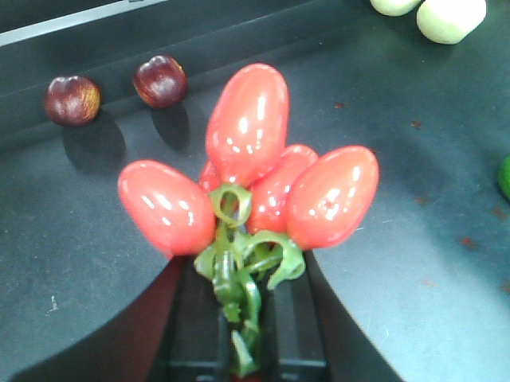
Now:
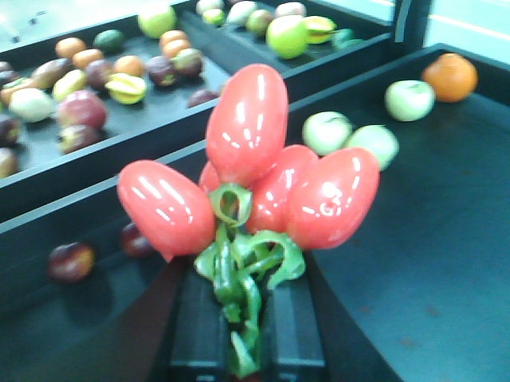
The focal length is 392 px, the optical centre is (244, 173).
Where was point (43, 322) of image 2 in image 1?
[39, 165]
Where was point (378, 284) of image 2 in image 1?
[438, 174]
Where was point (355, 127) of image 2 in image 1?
out of view
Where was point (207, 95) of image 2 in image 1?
out of view
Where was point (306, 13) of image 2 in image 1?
out of view
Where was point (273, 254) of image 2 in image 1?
moved
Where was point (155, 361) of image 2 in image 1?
on the gripper
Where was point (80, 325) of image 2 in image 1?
[84, 173]
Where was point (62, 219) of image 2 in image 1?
[59, 46]
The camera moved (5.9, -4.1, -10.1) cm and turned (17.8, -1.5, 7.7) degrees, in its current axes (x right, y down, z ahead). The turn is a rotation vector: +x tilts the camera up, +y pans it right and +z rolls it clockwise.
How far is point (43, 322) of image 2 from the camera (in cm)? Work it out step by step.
Same point in image 1: (39, 165)
Lens distortion: small
Without the rotation = (39, 165) rotated by (-17.8, 1.5, -7.7) degrees = (50, 318)
Shift in x = 50 − 43 = 7 px, too small to triangulate
Estimated depth ≈ 54.4 cm
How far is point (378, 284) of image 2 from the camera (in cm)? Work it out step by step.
Same point in image 1: (438, 174)
Lens distortion: small
Without the rotation = (438, 174) rotated by (-17.8, 1.5, -7.7) degrees = (466, 271)
Shift in x = 466 − 378 = 88 px
Pixels from centre = 466 − 244 = 222 px
Depth = (focal length × move right − pixels from centre × move ahead) ÷ shift = (392 × 5.9 − 222 × (-10.1)) ÷ 88 = (2312.8 − (-2242.2)) ÷ 88 = 4555 ÷ 88 = 51.8 cm
